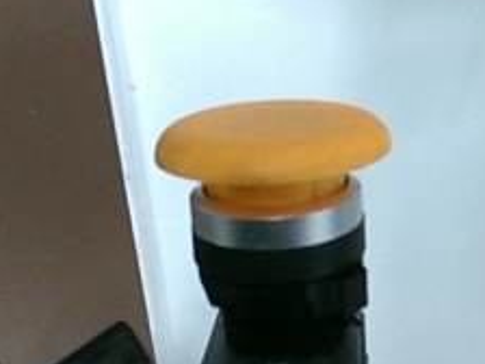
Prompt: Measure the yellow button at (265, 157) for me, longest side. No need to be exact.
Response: ~0.04 m

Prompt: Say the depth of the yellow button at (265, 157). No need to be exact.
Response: ~0.13 m

